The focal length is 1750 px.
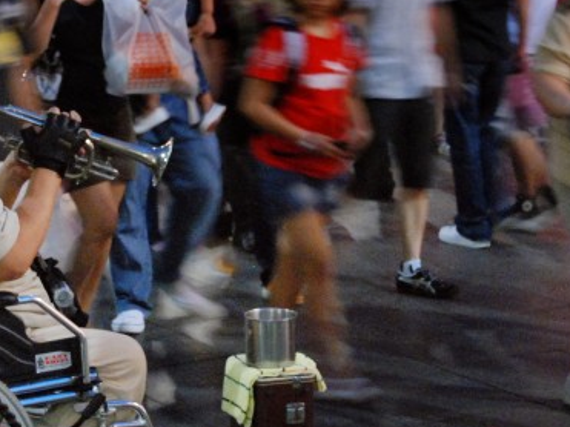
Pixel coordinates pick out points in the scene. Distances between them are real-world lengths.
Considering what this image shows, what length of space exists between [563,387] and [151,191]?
267cm

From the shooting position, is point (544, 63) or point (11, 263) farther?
point (544, 63)

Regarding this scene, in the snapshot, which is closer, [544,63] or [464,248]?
[544,63]

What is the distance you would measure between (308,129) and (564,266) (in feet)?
9.29

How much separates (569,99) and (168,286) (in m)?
2.65

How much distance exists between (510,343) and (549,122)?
1.68m

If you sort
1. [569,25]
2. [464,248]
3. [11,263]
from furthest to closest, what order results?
[464,248], [569,25], [11,263]

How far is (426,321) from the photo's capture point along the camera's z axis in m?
7.53

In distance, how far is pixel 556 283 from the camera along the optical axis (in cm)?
826

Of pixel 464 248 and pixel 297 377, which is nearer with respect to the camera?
pixel 297 377

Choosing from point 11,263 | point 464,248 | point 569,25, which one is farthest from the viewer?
point 464,248

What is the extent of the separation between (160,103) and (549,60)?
2275 mm

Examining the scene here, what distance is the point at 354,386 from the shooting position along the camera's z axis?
6.34 metres

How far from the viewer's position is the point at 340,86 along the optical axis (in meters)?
6.20

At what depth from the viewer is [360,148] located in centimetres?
634

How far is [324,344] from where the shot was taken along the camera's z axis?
6.73 meters

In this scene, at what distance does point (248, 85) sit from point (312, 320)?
1436 millimetres

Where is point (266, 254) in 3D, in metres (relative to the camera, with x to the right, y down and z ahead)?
(-0.08, 0.17, 7.38)

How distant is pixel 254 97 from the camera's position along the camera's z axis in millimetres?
6155

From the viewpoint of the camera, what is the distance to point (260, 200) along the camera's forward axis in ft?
21.1

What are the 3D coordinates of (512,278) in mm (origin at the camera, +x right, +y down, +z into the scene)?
(1086, 312, 8358)

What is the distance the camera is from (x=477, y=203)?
8.95 m

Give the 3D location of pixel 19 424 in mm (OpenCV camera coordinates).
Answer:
(-666, 530, 4421)
